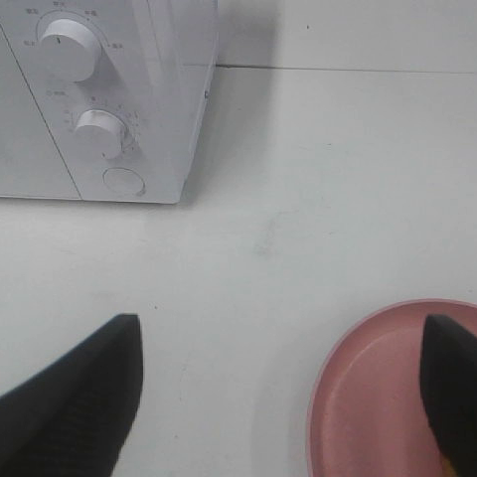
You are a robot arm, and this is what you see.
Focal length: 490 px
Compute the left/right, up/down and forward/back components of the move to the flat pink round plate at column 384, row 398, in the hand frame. right 7.7 cm, down 18.1 cm, forward 19.1 cm
